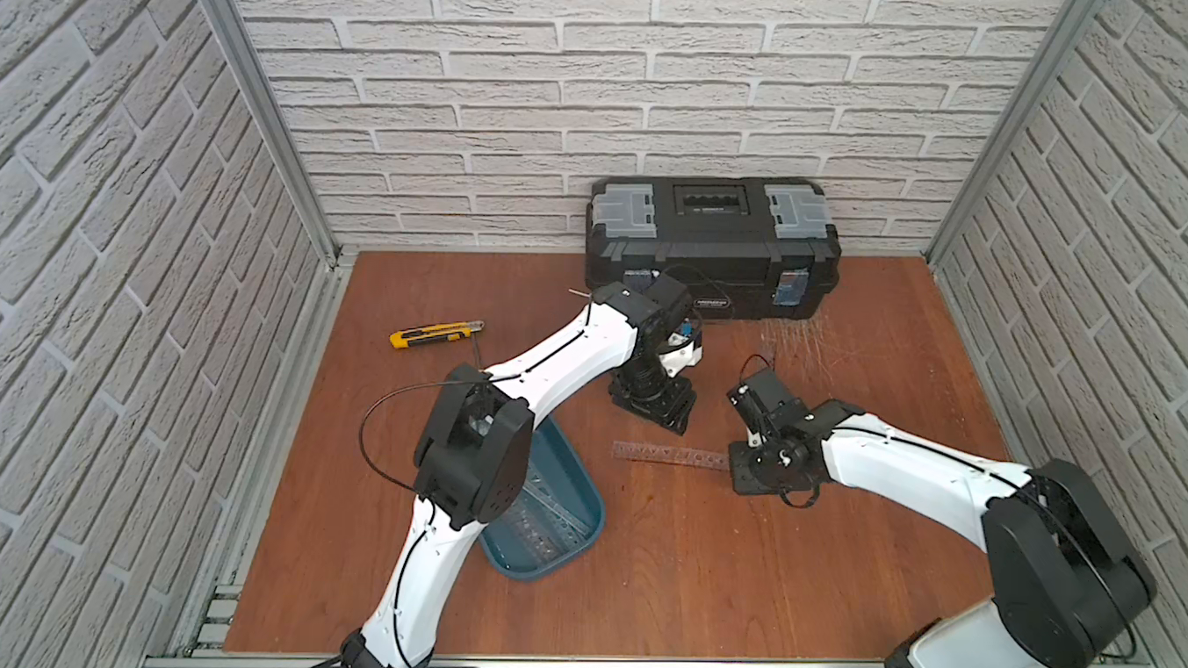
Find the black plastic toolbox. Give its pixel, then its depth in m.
(702, 247), 0.995 m
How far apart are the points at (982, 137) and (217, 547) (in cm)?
136.4
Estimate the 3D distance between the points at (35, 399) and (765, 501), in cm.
86.0
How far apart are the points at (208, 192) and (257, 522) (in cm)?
47.2
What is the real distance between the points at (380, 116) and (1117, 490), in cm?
119.7
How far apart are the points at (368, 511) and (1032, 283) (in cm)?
106.2
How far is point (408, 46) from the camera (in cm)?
95.1
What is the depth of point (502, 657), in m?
0.806
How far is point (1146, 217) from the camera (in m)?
0.785
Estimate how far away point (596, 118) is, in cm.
105.0
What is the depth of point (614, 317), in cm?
69.3
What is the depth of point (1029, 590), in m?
0.453
